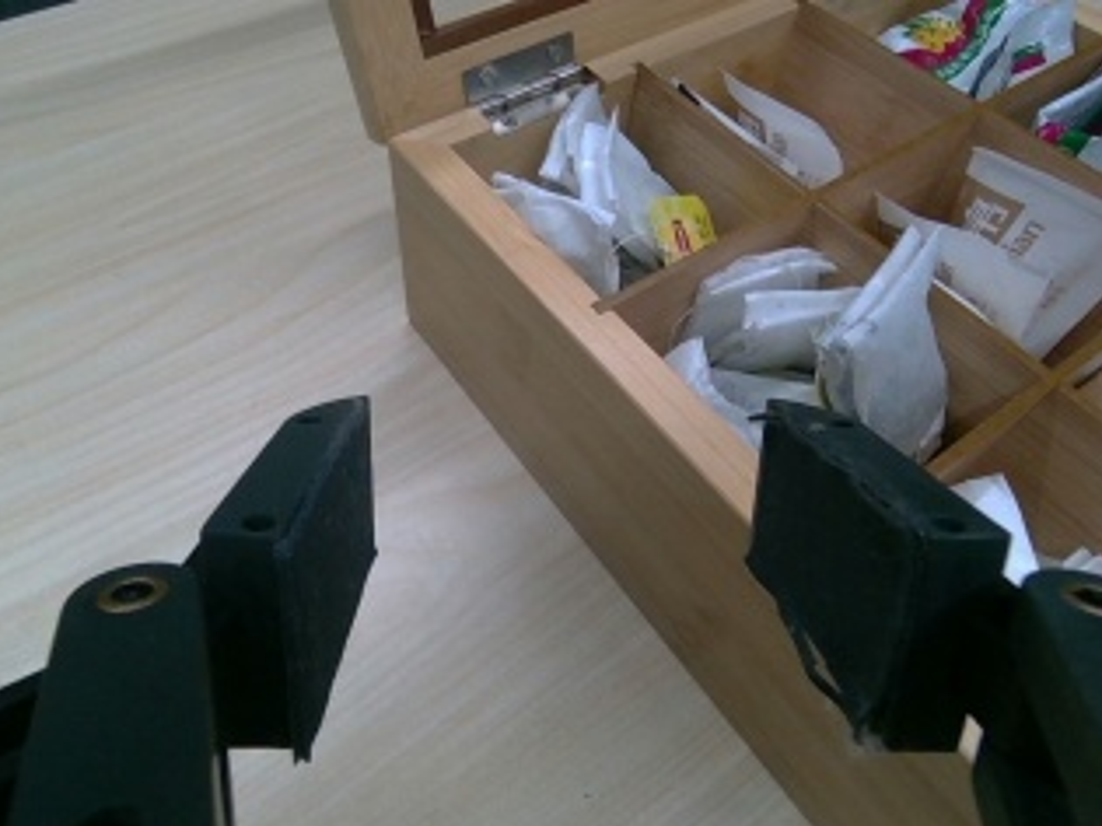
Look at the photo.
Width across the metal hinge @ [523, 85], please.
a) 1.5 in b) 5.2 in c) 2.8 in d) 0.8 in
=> d
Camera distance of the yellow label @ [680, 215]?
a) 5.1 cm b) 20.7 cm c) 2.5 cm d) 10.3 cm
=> b
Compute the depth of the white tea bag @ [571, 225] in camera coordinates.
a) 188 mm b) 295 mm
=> a
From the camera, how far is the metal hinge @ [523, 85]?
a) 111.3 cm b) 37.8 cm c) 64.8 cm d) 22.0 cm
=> d
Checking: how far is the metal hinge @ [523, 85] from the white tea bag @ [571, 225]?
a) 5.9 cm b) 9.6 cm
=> a
